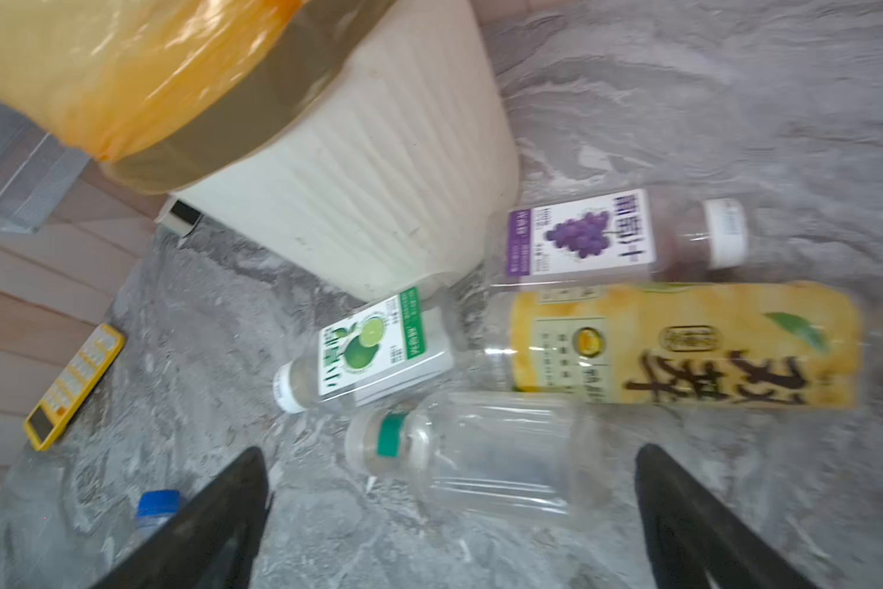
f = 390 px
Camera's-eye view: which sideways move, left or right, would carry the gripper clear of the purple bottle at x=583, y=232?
Left.
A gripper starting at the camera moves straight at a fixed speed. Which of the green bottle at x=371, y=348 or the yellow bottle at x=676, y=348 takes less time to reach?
The yellow bottle.
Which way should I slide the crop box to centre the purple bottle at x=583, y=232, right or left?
Right.
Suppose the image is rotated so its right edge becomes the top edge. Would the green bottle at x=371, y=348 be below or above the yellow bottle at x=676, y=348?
Below.
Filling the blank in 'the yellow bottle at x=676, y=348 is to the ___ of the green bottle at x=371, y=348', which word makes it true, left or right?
Right.
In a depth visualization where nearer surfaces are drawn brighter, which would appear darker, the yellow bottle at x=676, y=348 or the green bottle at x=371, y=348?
The green bottle.
